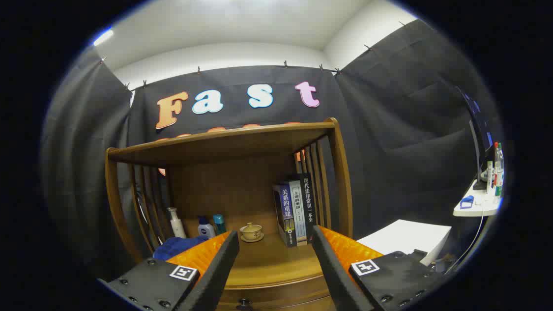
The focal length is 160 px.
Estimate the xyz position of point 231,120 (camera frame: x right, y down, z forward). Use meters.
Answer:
(-0.327, -0.299, 1.132)

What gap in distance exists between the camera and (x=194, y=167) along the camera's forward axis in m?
0.602

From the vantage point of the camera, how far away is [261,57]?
4.896 ft

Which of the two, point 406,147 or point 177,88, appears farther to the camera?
point 177,88

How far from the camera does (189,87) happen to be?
112.0 cm

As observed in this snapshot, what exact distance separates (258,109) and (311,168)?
0.866 meters

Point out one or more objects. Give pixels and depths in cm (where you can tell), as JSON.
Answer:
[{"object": "drawer", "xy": [273, 302]}, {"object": "countertop", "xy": [268, 268], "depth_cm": 33.1}, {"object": "small lidded cup", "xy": [251, 231], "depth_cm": 51.2}, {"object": "blue cloth", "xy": [175, 247], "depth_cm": 35.2}, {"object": "small dark knob", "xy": [244, 305]}]

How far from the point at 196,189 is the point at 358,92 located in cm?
148.6

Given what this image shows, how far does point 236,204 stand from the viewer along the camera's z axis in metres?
0.607

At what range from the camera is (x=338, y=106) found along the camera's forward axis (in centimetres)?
135.5

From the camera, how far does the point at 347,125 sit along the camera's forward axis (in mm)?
1303

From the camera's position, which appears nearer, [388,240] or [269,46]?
[388,240]

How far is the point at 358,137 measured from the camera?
1.217m

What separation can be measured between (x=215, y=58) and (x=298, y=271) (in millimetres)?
2041

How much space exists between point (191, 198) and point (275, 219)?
1.202 feet

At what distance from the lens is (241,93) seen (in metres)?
1.201

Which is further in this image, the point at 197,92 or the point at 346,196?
the point at 197,92

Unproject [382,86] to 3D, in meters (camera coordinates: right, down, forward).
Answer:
(0.849, -0.653, 0.968)
